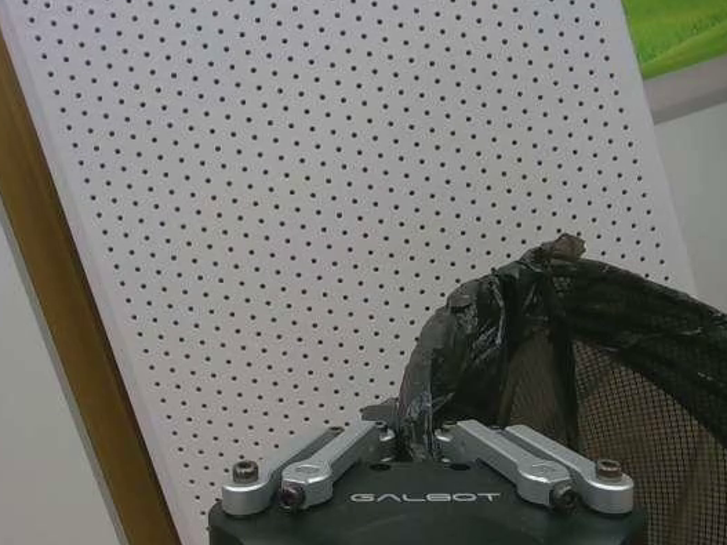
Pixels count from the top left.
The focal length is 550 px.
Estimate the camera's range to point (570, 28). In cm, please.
48.4 centimetres.
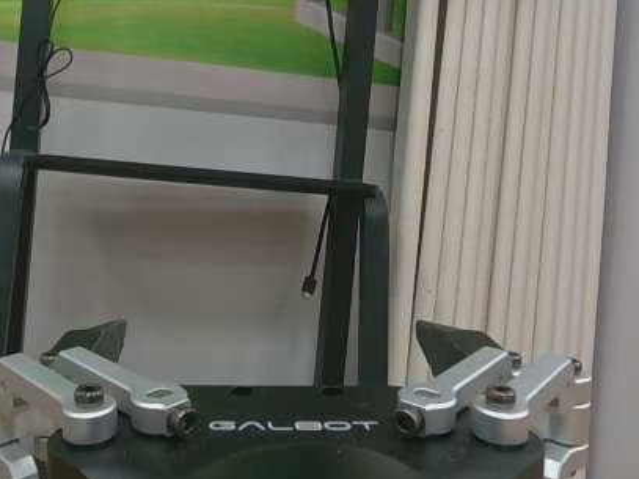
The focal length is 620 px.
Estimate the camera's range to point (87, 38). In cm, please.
99.3 centimetres.
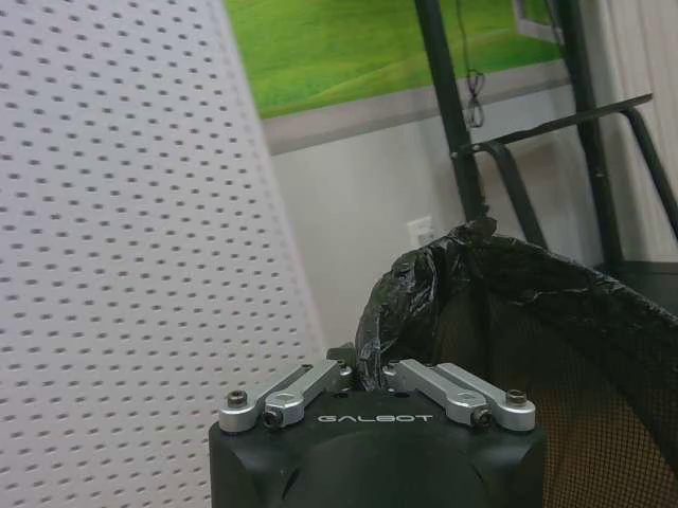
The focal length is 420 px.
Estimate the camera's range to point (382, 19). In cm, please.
106.1 centimetres.
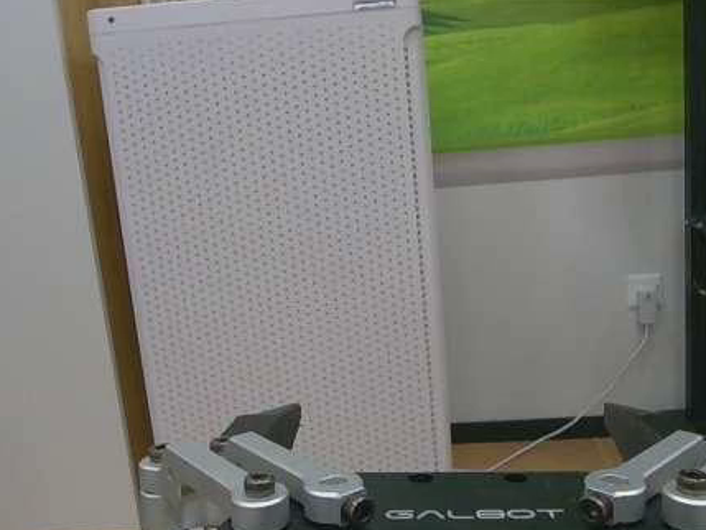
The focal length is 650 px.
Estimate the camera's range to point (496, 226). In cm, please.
161.2 centimetres.
